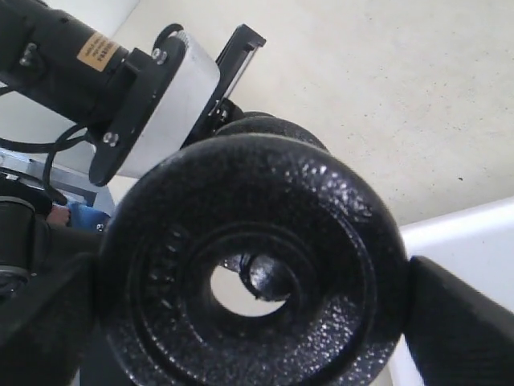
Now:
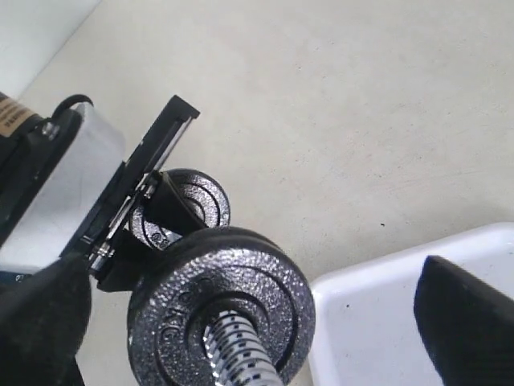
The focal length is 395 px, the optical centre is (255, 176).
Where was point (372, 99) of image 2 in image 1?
[452, 47]
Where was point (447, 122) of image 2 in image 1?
out of view
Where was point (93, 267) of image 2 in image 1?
moved
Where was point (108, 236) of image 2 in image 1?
moved
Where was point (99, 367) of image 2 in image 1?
hidden
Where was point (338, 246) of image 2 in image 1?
[410, 201]
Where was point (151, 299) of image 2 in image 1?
moved
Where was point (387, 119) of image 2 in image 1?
[469, 68]
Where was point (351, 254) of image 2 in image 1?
[424, 209]
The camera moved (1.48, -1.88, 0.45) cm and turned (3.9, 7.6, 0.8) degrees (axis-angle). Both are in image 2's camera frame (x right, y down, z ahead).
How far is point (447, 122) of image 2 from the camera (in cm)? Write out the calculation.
Same point in image 1: out of view, so can't triangulate
Depth by eye ≈ 36.1 cm
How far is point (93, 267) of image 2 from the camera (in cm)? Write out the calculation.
Same point in image 1: it moved, so can't triangulate
Depth by eye ≈ 20.1 cm
